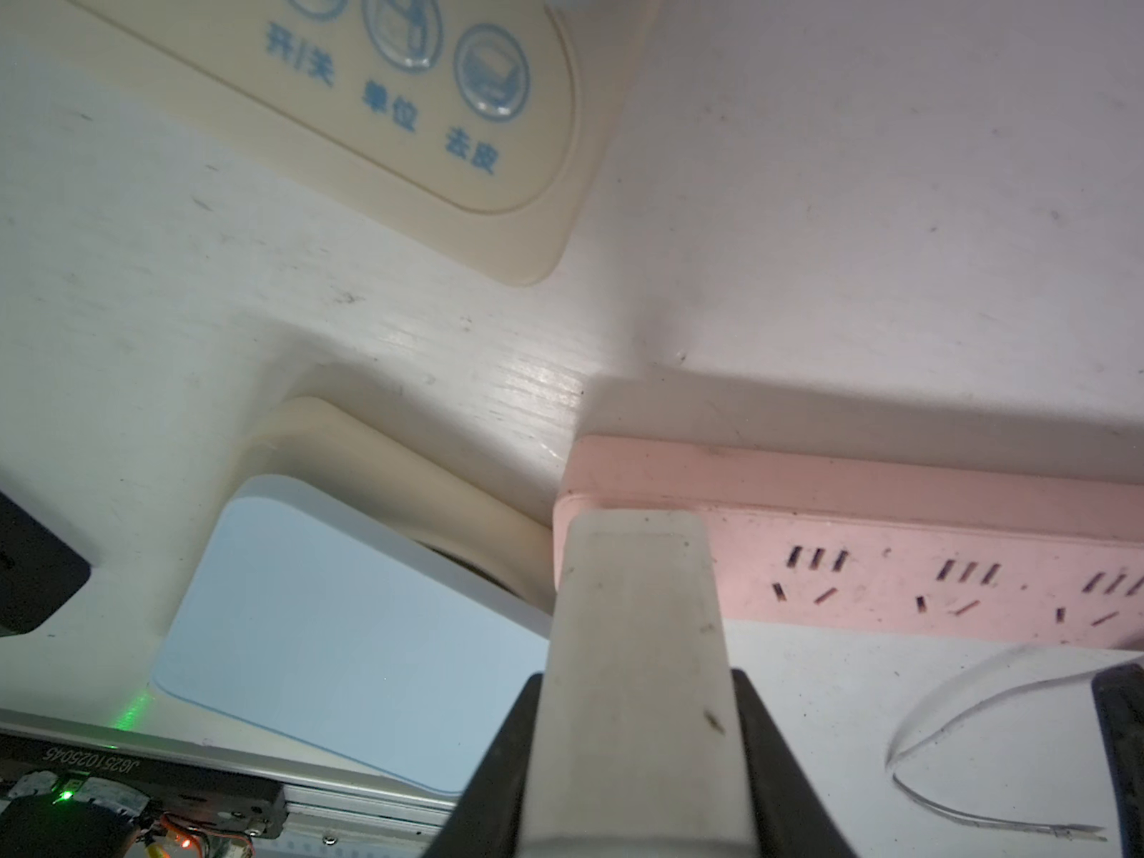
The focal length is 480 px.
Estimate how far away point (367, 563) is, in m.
0.127
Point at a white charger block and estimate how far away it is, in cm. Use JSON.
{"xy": [339, 638], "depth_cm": 14.7}
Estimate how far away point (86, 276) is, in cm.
12.1
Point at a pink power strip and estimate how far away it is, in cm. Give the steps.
Pixel: (868, 546)
Edge pixels: (937, 635), (952, 469)
Span in the image = √((952 - 937)² + (635 - 469)²) = 167 px
Actual span ≈ 4.9 cm
Distance from the camera = focal length × actual span / span in the image = 480 × 4.9 / 167 = 14.1 cm
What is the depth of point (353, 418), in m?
0.139
